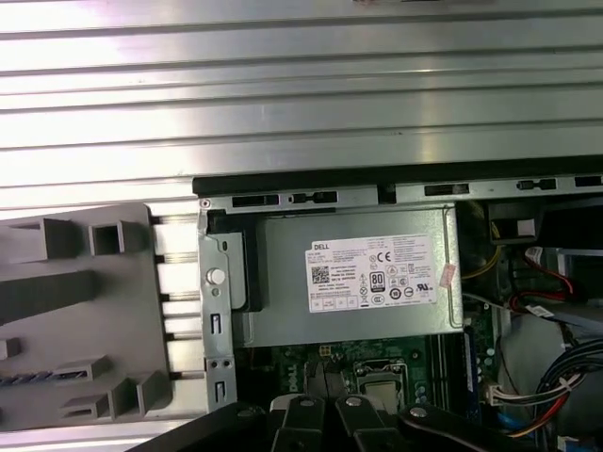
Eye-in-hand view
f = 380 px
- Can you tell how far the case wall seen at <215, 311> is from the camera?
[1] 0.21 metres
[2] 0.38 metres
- 1
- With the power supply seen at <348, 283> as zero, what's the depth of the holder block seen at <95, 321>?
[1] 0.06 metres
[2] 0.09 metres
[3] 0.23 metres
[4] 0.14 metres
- 4
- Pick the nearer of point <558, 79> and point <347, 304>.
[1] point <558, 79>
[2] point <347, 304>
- 2
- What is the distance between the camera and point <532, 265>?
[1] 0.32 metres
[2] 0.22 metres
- 1
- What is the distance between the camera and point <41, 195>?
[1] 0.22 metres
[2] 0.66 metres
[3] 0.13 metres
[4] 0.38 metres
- 4
